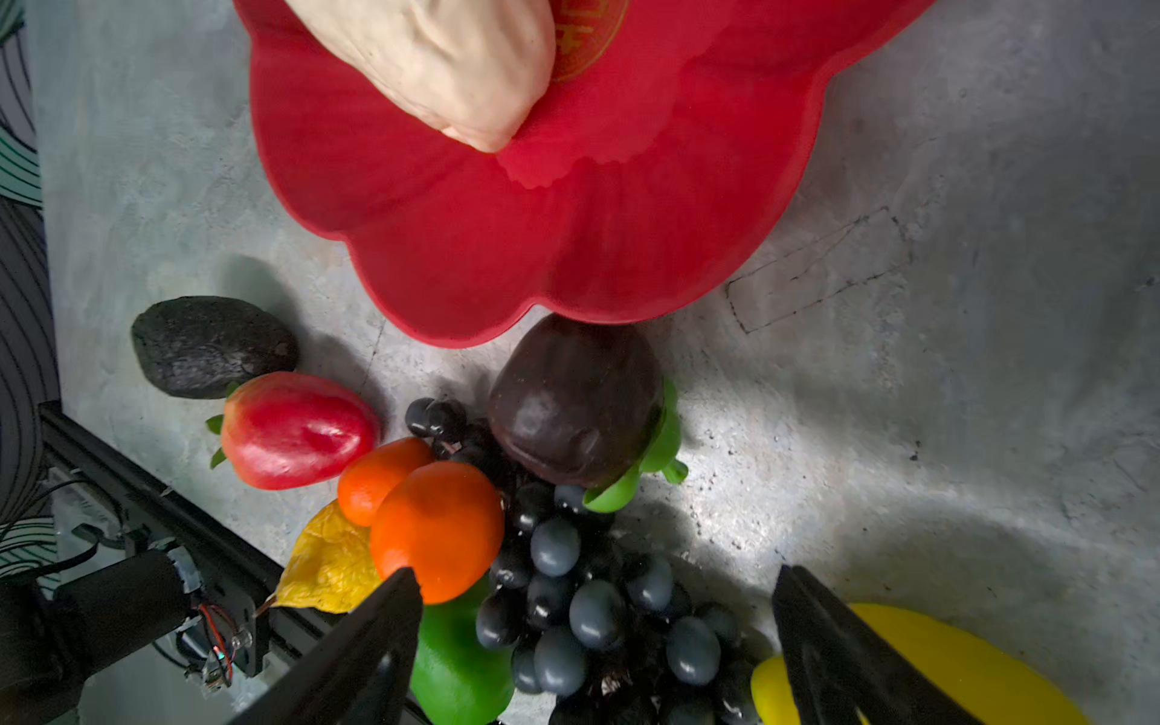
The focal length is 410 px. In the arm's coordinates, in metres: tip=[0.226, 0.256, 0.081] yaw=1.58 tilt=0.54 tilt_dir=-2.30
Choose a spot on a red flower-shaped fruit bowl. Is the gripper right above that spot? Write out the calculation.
Red flower-shaped fruit bowl: pixel (638, 187)
Going straight down, the gripper lands at: (660, 485)
Offset right in the picture: about -0.011 m
Offset up in the picture: about 0.101 m
Picture right, in the arm's axes = (cos(yaw), sin(yaw)) = (cos(1.58), sin(1.58)) = (-0.009, 1.000)
Picture up, in the arm's axes = (-sin(yaw), cos(yaw)) = (-1.000, -0.009)
Move = offset right * picture right + offset up * picture up = -0.011 * (-0.009, 1.000) + 0.101 * (-1.000, -0.009) = (-0.101, -0.012) m
New position = tip + move = (0.226, 0.256) + (-0.101, -0.012) = (0.125, 0.244) m
Length of the move = sqrt((-0.101)^2 + (-0.012)^2) = 0.102 m
Lined up (within 0.02 m)? 0.102 >= 0.02, so no
